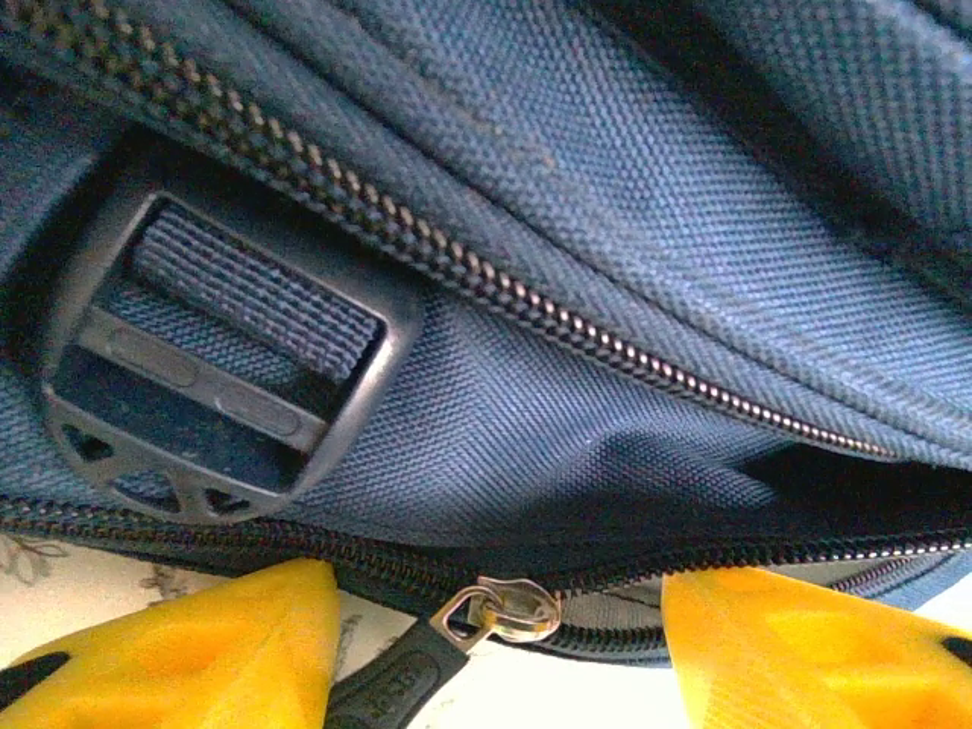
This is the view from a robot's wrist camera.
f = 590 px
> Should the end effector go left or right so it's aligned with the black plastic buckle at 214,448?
Left
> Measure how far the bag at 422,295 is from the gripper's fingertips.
5.1 cm
